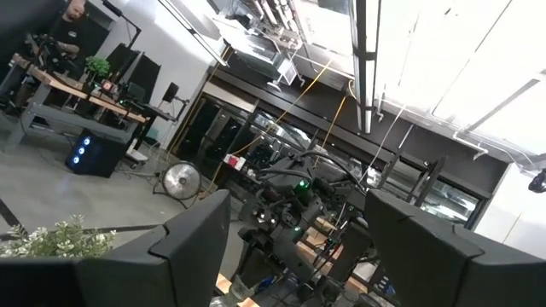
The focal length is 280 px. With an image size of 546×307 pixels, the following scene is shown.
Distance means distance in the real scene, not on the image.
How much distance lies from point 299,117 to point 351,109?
746mm

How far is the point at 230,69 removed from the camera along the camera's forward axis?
4.701 meters

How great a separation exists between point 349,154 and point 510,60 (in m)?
1.924

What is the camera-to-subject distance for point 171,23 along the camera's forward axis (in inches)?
162.90

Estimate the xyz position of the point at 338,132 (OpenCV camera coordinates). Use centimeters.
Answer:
(84.9, -31.4, 371.9)

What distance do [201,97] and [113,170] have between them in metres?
1.863

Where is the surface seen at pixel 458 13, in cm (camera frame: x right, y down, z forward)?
(120.8, -94.0, 180.0)

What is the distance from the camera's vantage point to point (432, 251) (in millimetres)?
68

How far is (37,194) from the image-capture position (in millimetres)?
2407

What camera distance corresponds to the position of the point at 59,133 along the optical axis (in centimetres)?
335.1

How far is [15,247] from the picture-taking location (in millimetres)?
356

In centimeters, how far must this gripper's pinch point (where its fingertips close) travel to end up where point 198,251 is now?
4.7

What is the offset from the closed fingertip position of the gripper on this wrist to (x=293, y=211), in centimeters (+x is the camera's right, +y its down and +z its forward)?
(2.0, 7.4, 35.8)

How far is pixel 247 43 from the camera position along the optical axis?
4090 millimetres

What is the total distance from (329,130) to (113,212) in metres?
2.741

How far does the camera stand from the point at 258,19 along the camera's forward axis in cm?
351.4

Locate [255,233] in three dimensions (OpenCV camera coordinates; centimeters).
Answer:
(-3.3, 13.0, 46.4)

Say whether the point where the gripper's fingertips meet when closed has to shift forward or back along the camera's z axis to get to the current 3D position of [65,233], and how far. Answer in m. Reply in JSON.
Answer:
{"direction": "forward", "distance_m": 0.275}

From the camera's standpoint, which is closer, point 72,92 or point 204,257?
point 204,257

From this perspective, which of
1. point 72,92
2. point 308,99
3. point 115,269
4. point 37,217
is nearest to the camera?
point 115,269

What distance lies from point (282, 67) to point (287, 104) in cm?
53.2

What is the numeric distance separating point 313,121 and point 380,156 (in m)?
1.033

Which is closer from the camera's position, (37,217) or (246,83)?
(37,217)

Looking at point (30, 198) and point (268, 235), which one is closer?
point (268, 235)

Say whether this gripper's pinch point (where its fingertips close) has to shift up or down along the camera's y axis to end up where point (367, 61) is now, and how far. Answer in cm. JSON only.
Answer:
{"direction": "up", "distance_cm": 69.1}

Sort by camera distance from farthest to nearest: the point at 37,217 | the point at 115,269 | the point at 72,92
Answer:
the point at 72,92 > the point at 37,217 > the point at 115,269

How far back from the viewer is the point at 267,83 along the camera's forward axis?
14.334ft
